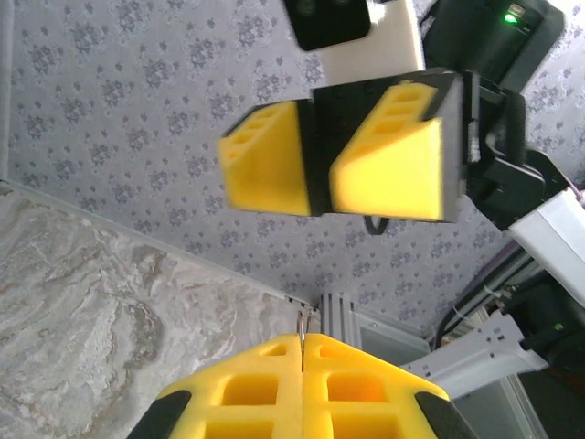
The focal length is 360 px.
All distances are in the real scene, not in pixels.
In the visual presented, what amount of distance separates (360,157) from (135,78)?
0.605 metres

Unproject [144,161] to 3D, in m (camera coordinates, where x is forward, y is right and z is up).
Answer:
(0.680, -0.289, 0.112)

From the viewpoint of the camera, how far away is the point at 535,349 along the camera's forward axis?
1.293 feet

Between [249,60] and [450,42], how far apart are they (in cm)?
42.4

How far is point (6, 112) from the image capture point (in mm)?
634

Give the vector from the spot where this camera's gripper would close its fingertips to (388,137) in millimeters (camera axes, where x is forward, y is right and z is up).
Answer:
(19, 28, 61)

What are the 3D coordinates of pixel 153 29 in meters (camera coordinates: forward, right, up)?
(0.551, -0.223, 0.295)

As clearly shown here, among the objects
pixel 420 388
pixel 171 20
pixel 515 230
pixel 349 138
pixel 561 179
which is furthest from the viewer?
pixel 171 20

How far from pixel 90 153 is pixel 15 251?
218 millimetres

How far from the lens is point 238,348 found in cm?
61.6

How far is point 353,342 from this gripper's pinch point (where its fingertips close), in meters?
0.708

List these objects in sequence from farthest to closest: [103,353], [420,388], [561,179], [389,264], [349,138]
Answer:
[389,264], [103,353], [561,179], [349,138], [420,388]

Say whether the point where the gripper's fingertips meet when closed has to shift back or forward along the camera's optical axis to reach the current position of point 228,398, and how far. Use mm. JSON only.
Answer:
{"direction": "back", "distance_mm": 22}

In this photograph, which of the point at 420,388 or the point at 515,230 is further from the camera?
the point at 515,230

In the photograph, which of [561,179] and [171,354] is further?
[171,354]

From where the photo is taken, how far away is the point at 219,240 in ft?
2.544

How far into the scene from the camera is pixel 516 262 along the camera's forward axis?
70.0 centimetres

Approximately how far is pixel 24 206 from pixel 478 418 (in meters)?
1.018

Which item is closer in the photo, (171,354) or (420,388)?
(420,388)

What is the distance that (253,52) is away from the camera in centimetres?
56.3

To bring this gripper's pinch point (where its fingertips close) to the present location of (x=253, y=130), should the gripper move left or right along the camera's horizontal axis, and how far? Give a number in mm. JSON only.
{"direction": "left", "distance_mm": 20}

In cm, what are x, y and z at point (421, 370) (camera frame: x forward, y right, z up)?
(48.7, 17.1, -20.6)

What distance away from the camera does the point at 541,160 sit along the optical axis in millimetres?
250

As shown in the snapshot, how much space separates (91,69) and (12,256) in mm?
324

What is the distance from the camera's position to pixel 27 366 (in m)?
0.453

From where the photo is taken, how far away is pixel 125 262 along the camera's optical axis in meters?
0.639

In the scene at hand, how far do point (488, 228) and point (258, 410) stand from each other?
30.37 inches
